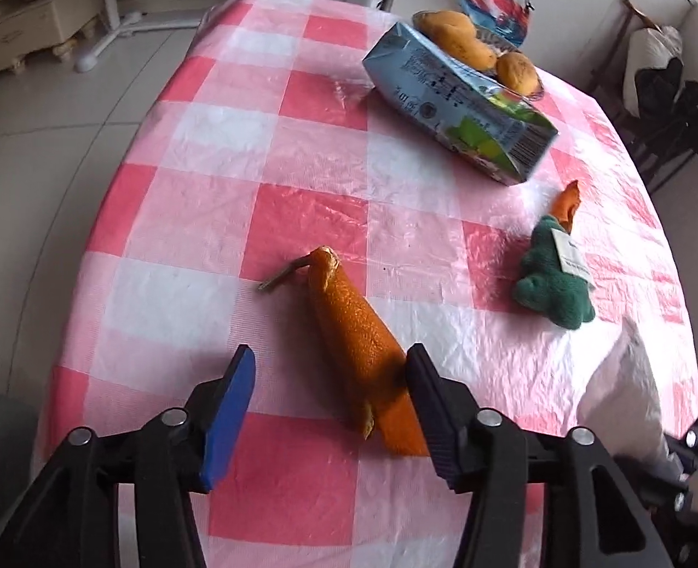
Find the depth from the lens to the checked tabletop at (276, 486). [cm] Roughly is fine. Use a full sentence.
The distance from the camera to the checked tabletop at (276, 486) is 11 cm.
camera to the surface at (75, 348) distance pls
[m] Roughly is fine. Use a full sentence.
The surface at (75, 348) appears at a camera distance of 0.11 m.
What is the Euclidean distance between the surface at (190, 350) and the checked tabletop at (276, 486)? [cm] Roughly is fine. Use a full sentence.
The surface at (190, 350) and the checked tabletop at (276, 486) sit about 6 cm from each other.
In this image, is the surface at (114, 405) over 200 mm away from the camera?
no
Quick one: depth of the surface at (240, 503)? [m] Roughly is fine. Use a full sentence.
The surface at (240, 503) sits 0.10 m from the camera.
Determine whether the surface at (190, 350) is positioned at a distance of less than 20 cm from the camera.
yes
